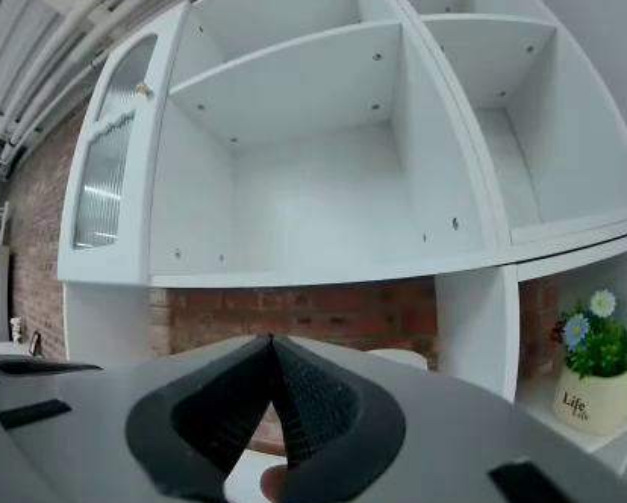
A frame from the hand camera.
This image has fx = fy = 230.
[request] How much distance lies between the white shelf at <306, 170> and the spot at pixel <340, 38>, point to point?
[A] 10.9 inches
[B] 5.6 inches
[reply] A
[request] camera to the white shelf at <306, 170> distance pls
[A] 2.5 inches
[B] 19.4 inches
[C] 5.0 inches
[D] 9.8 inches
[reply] B
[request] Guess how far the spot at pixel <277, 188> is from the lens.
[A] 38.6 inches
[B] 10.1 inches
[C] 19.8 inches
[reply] C
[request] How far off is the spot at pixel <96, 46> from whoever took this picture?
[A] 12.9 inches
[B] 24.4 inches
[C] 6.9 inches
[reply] B
